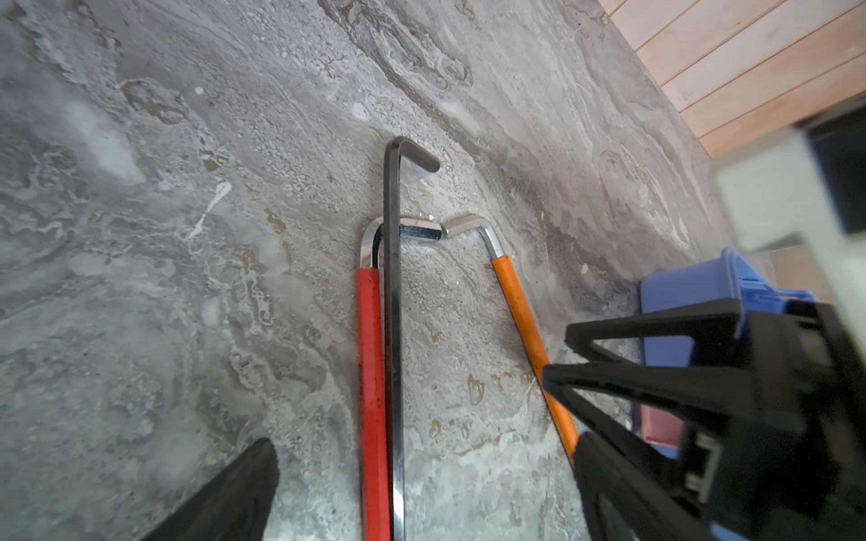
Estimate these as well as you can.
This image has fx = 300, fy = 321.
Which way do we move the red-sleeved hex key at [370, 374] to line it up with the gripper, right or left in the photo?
right
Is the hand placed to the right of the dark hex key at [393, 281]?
yes
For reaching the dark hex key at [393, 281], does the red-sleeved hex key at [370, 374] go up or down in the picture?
up
